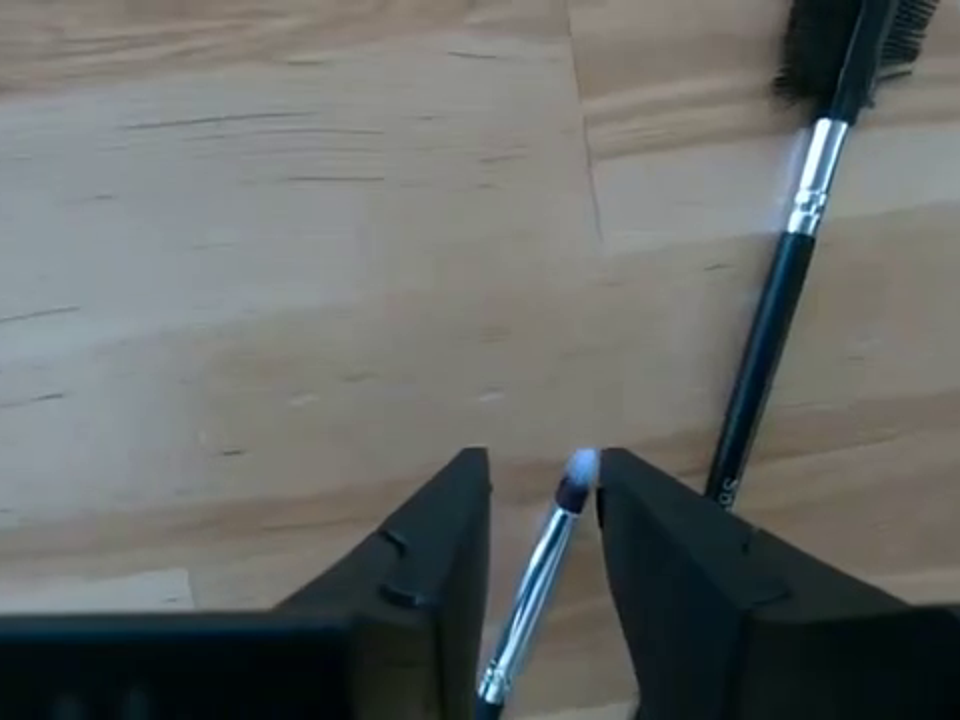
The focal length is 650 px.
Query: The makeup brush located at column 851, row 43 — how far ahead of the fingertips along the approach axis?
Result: 29 millimeters.
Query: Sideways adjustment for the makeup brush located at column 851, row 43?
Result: 52 millimeters right.
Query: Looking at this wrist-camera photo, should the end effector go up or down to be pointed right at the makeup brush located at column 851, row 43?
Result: Up.
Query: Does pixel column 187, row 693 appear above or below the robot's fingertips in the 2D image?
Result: Below.
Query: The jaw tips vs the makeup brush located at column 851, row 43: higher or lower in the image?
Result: Lower.
